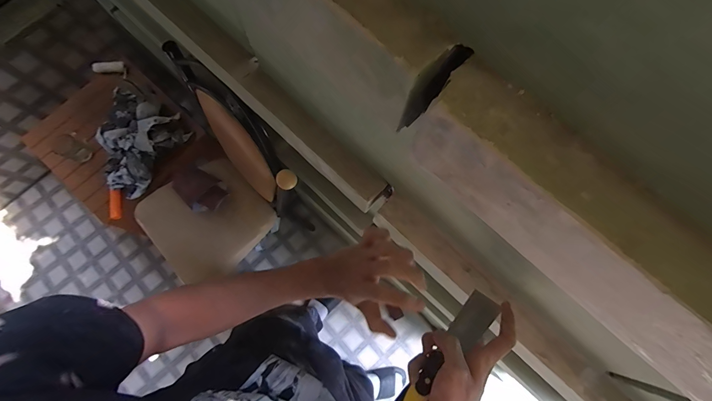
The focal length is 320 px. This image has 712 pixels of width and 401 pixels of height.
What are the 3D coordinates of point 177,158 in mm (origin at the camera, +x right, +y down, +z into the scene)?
(-609, -145, 1101)

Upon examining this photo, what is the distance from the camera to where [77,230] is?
1447 millimetres

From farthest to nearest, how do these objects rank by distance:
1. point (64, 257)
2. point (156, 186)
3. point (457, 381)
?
1. point (64, 257)
2. point (156, 186)
3. point (457, 381)

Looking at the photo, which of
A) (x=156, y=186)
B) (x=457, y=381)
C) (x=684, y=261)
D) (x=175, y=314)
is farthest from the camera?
(x=156, y=186)

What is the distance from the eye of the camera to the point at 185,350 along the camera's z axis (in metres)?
0.522

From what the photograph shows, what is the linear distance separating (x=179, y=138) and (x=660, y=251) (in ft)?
3.996

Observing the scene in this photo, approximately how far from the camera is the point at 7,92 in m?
1.163

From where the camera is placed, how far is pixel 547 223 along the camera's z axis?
0.178 m

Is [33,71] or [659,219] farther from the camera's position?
[33,71]

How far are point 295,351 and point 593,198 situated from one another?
1.568 feet

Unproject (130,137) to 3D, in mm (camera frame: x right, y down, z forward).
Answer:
(-713, -200, 1019)

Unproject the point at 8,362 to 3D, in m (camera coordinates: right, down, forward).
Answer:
(-0.240, 0.112, 0.223)

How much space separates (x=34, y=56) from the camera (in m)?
1.150

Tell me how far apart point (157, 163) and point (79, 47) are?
0.589 meters

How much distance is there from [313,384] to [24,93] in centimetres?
157.8

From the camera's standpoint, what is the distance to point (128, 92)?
1.038 metres

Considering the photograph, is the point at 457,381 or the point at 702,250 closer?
the point at 702,250

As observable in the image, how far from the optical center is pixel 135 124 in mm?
1057

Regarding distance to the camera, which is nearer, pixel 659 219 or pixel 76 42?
pixel 659 219

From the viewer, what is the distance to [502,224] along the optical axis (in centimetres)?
21.5

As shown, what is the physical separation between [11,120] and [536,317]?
1777 mm

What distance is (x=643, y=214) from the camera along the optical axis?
0.157 meters

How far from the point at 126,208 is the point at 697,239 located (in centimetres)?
126.1
